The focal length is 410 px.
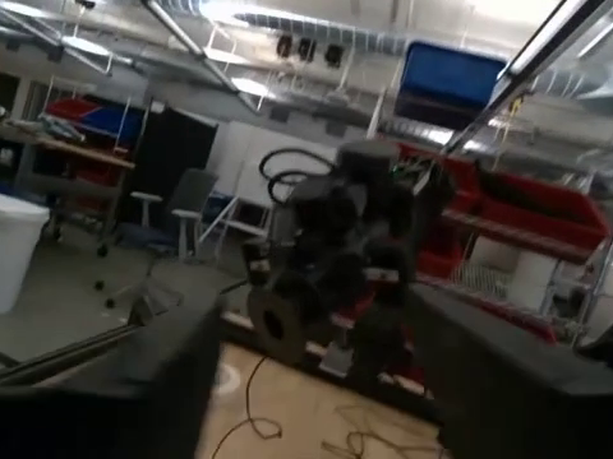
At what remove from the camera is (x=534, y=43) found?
2.430 meters

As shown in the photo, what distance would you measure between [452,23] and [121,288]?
11.334 feet

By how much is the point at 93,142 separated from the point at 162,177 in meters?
0.970

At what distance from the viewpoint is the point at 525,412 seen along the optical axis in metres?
0.066

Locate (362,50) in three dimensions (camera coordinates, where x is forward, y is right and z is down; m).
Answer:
(3.883, 0.511, -1.667)

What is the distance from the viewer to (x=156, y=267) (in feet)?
12.764

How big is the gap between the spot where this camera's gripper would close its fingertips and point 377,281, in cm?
28.2

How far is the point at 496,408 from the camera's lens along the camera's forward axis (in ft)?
0.240

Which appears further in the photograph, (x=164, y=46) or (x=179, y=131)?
(x=164, y=46)

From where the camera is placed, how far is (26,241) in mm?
2243

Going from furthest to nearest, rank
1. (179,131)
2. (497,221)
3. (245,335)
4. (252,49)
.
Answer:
(252,49)
(179,131)
(497,221)
(245,335)

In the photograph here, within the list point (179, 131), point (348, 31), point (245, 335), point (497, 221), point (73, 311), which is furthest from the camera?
point (179, 131)

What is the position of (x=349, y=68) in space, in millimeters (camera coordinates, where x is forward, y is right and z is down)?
(4357, 440, -1686)

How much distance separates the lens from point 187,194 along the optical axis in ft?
10.428

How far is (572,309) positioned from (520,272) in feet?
0.947

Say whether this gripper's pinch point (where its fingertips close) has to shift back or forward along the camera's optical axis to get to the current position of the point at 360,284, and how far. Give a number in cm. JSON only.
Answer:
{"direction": "forward", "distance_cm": 27.2}

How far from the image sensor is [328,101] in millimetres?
4812

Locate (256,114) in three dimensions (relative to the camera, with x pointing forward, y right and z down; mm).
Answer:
(5200, -642, -1455)

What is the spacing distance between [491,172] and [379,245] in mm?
1758

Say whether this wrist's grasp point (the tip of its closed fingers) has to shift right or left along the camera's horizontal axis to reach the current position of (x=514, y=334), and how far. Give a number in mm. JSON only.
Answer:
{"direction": "right", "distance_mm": 35}

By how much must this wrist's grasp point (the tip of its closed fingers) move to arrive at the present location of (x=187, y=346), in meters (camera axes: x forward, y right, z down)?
(-0.038, -0.025, 0.001)

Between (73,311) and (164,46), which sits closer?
(73,311)

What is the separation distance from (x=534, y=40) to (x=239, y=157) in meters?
3.468

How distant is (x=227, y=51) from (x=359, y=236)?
15.252 feet

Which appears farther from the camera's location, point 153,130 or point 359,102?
point 359,102

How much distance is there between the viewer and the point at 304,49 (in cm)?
438.3

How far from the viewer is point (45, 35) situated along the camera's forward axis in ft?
16.323
